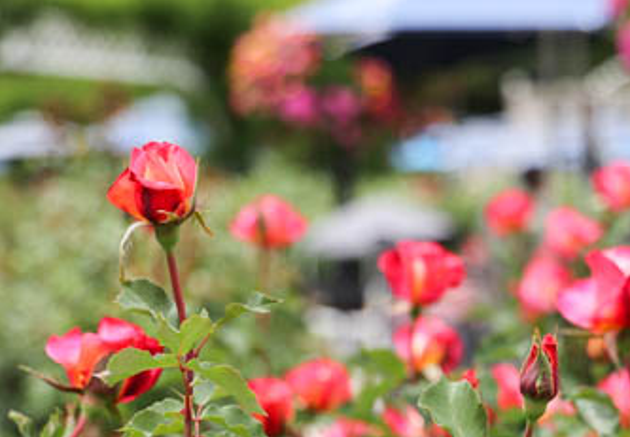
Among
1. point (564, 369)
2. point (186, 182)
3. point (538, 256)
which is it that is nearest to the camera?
point (186, 182)

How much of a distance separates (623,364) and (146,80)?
769 inches

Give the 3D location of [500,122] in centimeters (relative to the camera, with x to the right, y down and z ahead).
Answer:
(277, -145, 2042)

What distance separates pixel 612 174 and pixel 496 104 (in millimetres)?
19051

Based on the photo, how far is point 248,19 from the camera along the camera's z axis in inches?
762

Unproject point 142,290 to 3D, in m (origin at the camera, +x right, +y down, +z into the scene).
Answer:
(-0.13, 0.05, 1.04)

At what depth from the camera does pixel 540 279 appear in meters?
2.20

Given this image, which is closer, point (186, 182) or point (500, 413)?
point (186, 182)

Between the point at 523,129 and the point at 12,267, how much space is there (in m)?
14.6

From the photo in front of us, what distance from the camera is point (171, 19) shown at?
19298mm

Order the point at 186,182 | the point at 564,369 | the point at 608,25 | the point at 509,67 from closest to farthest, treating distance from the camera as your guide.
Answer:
1. the point at 186,182
2. the point at 564,369
3. the point at 608,25
4. the point at 509,67

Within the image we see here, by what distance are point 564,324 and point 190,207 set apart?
142cm

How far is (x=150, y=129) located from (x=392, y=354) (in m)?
13.8

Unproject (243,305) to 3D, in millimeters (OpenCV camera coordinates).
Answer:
(-52, 64, 1017)

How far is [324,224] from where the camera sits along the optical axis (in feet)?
22.2

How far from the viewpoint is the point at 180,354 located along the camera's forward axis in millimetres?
997

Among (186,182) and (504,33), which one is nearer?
(186,182)

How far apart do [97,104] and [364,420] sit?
369 cm

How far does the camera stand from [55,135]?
5.14 m

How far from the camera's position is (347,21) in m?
7.50

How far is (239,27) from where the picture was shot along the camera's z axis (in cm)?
1934

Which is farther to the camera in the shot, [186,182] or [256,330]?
[256,330]

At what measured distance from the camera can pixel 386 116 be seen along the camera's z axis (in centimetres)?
884
